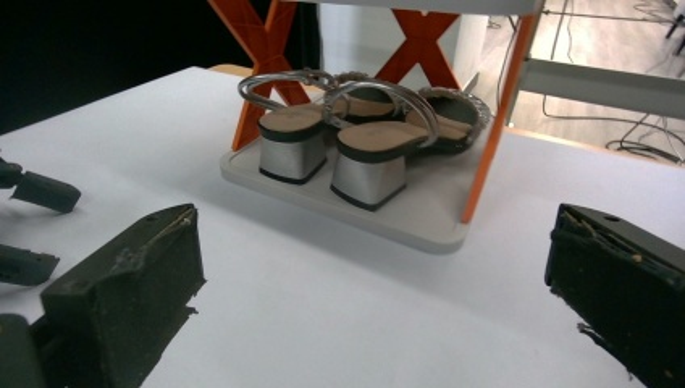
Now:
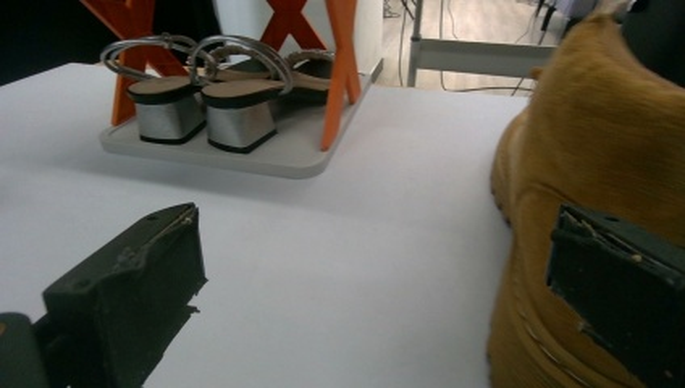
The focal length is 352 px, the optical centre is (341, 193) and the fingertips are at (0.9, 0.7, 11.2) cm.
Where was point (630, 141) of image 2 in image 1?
out of view
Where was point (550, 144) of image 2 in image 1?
out of view
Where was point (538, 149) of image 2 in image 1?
out of view
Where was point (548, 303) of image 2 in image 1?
out of view
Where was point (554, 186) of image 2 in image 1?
out of view
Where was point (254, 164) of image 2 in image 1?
[382, 226]
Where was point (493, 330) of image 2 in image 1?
out of view
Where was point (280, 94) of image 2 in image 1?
[420, 147]
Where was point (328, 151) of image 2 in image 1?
[468, 223]
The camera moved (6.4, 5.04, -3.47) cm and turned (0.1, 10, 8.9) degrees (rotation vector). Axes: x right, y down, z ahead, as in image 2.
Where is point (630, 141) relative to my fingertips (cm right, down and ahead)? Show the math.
In image 1: out of view, so can't triangulate
Depth ≈ 10.2 cm
Right of the camera = (x - centre x) · depth / focal length = (630 - 341) · 10.2 / 352 = 8.4 cm
Down from the camera = (y - centre y) · depth / focal length = (141 - 193) · 10.2 / 352 = -1.5 cm
From the fingertips = (right, down, depth) - fingertips = (8.4, -1.5, 10.2) - (0.9, 0.7, 11.2) = (7.5, -2.2, -1.0) cm
Between the fingers? no
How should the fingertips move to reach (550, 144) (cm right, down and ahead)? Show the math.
In image 1: out of view, so can't triangulate
Depth ≈ 13.3 cm
Right of the camera = (x - centre x) · depth / focal length = (550 - 341) · 13.3 / 352 = 7.9 cm
Down from the camera = (y - centre y) · depth / focal length = (144 - 193) · 13.3 / 352 = -1.9 cm
From the fingertips = (right, down, depth) - fingertips = (7.9, -1.9, 13.3) - (0.9, 0.7, 11.2) = (7.0, -2.6, 2.1) cm
Between the fingers? no
